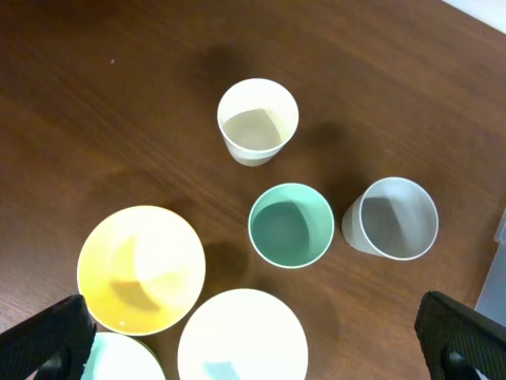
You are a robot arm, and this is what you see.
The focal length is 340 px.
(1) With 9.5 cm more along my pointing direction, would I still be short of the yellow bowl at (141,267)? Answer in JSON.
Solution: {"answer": true}
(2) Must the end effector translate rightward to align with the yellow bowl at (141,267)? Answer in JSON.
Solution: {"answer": false}
